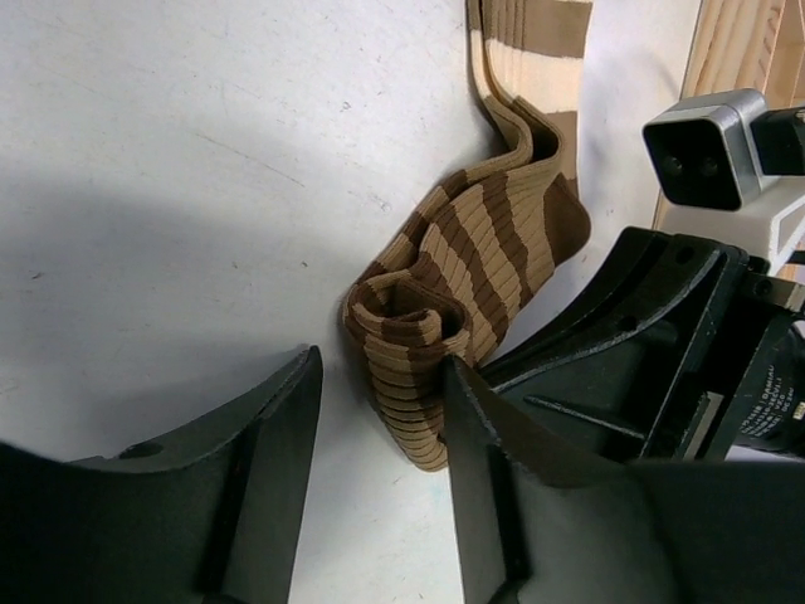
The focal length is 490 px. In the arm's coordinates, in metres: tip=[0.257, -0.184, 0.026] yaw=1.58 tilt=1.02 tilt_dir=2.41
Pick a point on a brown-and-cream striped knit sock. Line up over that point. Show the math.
Brown-and-cream striped knit sock: at (491, 233)
Going straight down, the gripper lands at: (381, 363)
Offset right in the image: about 0.068 m
Offset up in the image: about 0.036 m
Image right, in the arm's axes = (cos(yaw), sin(yaw)) = (cos(1.58), sin(1.58)) = (-0.009, 1.000)
Image up, in the arm's axes = (-sin(yaw), cos(yaw)) = (-1.000, -0.009)
Move = offset right * image right + offset up * image up = 0.068 * (-0.009, 1.000) + 0.036 * (-1.000, -0.009) = (-0.037, 0.068) m
Target = tip + move = (0.257, -0.184) + (-0.037, 0.068) = (0.220, -0.116) m
Distance to move = sqrt((-0.037)^2 + 0.068^2) = 0.077 m
Lined up before moving (within 0.02 m)? 0.077 >= 0.02, so no
